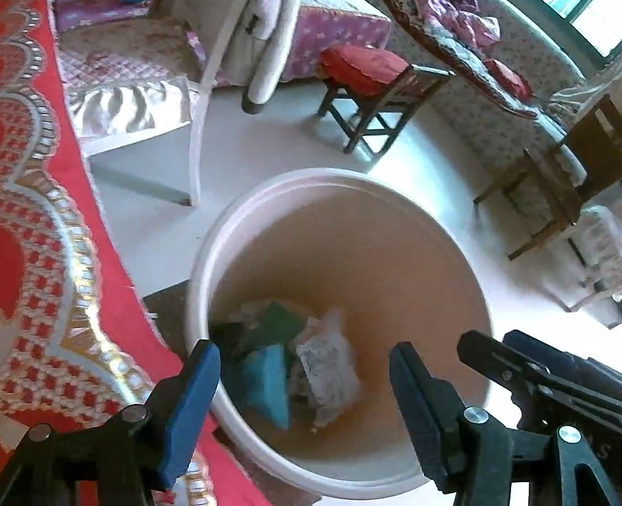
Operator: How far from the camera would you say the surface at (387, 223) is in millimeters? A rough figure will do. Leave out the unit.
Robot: 334
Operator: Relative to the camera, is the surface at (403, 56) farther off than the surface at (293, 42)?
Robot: yes
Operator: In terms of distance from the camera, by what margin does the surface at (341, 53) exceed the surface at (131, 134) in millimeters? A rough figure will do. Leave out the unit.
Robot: 559
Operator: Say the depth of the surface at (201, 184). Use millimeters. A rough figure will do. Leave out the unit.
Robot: 1079
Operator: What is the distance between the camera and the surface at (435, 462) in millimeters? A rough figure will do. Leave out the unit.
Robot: 68
